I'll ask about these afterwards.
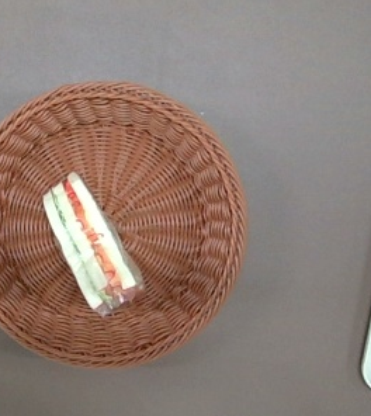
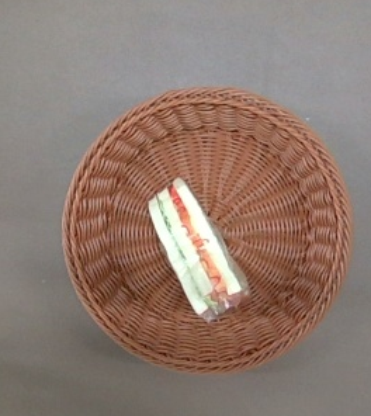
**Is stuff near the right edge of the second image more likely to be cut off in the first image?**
no

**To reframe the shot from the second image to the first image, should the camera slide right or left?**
right

